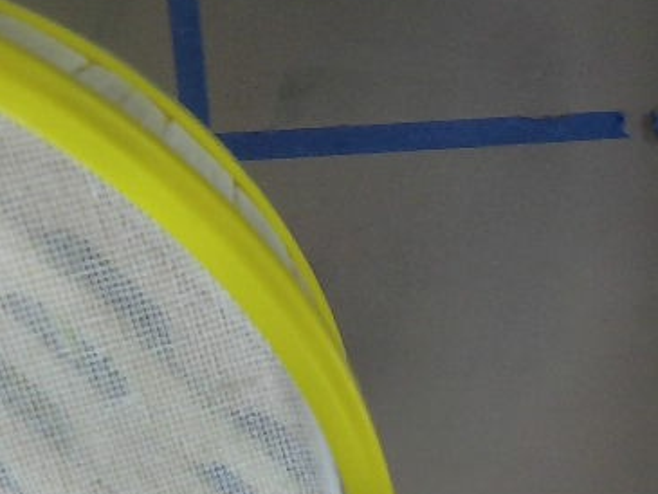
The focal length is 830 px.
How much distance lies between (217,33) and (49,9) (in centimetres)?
5.4

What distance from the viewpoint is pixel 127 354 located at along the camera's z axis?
15.6 cm

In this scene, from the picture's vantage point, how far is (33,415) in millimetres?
160

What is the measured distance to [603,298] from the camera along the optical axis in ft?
1.048

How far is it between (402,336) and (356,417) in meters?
0.182

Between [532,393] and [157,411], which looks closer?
[157,411]

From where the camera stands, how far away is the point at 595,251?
1.033 ft

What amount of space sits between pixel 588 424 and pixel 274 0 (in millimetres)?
202

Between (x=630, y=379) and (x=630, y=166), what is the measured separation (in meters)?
0.085

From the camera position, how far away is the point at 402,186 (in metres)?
0.300

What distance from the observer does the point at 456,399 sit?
1.056ft

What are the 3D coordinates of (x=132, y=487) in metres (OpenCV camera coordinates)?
(-0.039, 0.048, 0.164)

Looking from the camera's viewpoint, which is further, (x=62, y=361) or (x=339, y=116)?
(x=339, y=116)

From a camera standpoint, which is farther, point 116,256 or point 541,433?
point 541,433

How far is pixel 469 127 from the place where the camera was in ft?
0.978

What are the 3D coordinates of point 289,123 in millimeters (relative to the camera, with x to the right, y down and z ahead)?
(-14, -43, 290)

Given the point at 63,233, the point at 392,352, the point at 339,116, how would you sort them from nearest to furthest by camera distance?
the point at 63,233
the point at 339,116
the point at 392,352

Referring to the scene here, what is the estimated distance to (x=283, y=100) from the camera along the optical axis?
0.288 meters

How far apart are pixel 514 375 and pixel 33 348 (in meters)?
0.212

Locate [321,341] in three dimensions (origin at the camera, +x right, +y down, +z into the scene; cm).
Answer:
(-0.1, 1.5, 12.9)

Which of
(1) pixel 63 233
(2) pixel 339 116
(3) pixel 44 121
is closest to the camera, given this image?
(3) pixel 44 121

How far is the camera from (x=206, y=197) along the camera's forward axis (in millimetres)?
119

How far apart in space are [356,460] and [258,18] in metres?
0.186
